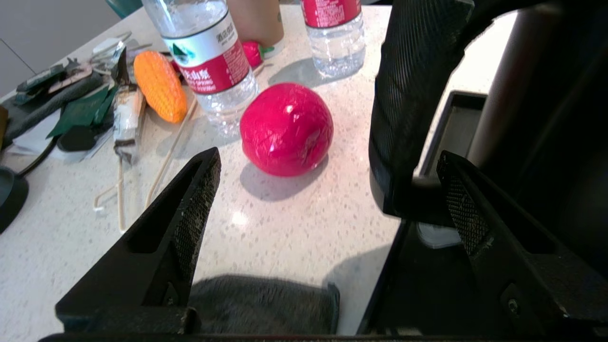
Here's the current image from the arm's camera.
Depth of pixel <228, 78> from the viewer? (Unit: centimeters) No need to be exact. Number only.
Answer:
28
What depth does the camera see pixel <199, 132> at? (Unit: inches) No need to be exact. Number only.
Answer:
14
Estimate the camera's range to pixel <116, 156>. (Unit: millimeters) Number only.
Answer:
363
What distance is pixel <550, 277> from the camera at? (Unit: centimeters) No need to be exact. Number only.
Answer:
7
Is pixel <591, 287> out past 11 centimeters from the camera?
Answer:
no
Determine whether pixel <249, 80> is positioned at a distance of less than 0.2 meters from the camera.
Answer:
no
